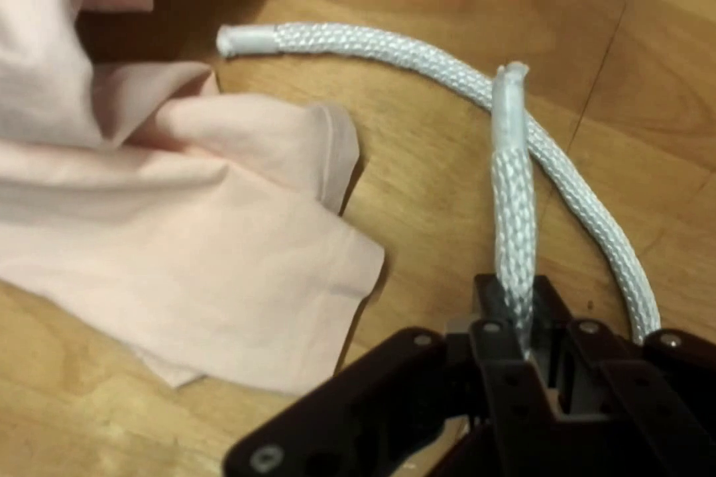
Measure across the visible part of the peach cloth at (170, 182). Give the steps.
Actual size ~ 13.2 cm
Edge pixels: (107, 335), (215, 74)
Apparent size = sqrt((215 - 107)**2 + (335 - 74)**2) = 282 px
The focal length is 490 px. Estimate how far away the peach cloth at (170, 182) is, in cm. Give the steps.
Distance = focal length * actual size / apparent size = 490 * 13.2 / 282 = 22.9 cm
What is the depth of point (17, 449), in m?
0.229
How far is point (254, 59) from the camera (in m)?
0.248
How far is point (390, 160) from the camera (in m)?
0.248
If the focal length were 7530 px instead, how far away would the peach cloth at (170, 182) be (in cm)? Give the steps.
Distance = focal length * actual size / apparent size = 7530 * 13.2 / 282 = 352.5 cm
